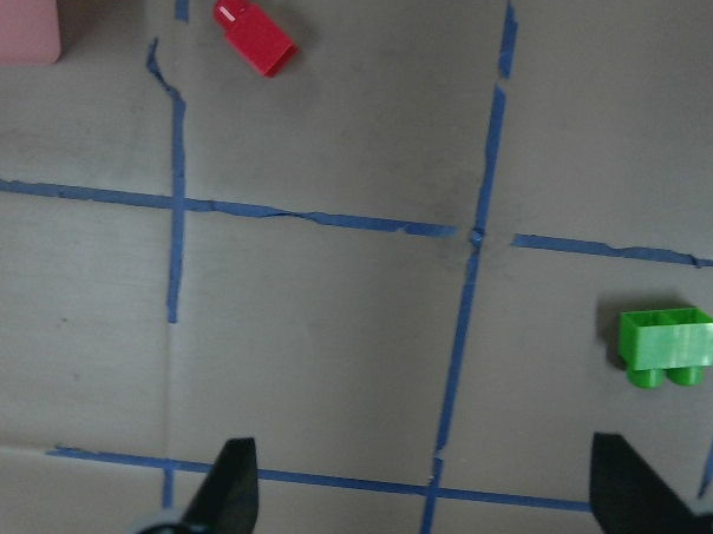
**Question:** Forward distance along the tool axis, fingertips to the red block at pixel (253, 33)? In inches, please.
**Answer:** approximately 9.1in

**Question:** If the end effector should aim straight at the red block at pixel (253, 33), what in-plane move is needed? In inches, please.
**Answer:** left 3.9in / up 7.1in

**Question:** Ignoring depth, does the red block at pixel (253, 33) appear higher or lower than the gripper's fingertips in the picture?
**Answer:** higher

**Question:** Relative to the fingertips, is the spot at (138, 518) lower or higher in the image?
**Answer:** lower

